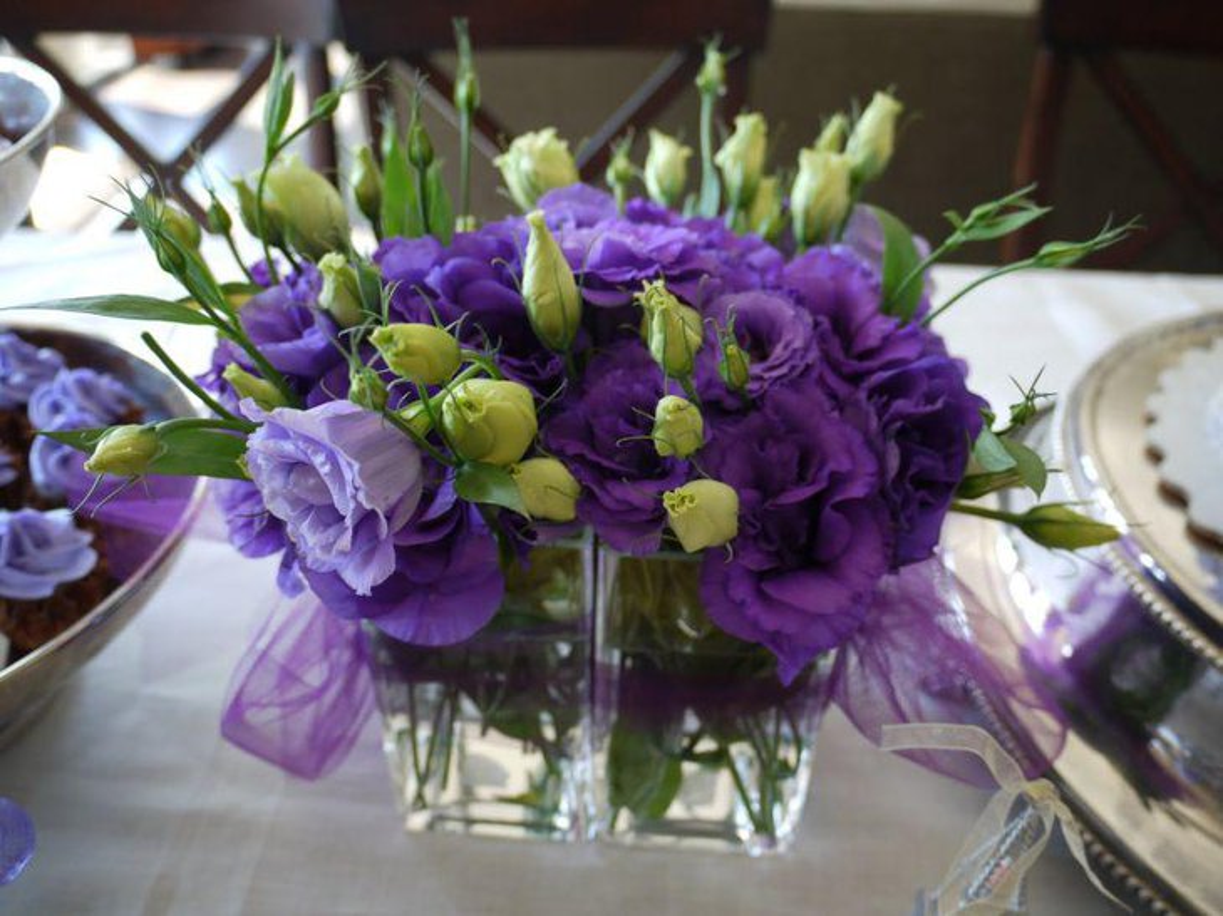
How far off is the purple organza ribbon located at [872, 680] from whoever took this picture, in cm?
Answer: Its depth is about 62.9 cm.
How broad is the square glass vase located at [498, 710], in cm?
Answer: Roughly 8.8 cm.
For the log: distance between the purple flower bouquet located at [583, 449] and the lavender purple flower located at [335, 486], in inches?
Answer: About 3.1 in apart.
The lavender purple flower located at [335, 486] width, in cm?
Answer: About 5.7 cm, judging by the image.
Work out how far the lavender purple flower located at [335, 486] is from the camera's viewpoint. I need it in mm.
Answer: Somewhere near 505 mm.
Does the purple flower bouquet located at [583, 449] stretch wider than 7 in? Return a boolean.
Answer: true
